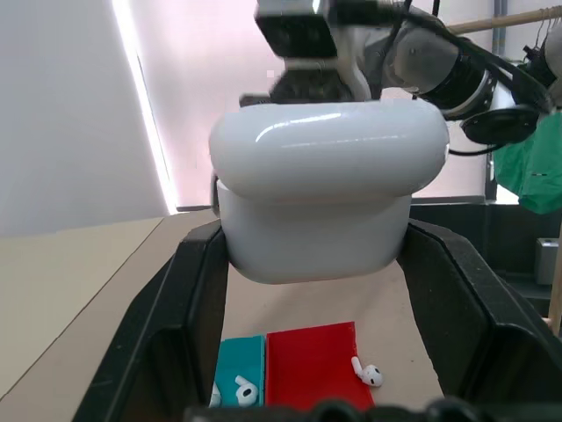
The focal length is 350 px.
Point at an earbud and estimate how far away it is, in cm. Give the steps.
Position in the image: (370, 374)
Opposite edges: (352, 365), (382, 381)
Span in pixels = √((382 − 352)² + (381 − 365)²) = 34 px
True span ≈ 2.4 cm
Distance from the camera = focal length × true span / span in pixels = 350 × 2.4 / 34 = 24.7 cm
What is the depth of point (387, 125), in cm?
7.0
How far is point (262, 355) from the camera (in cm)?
27.2
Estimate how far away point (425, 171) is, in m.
0.07
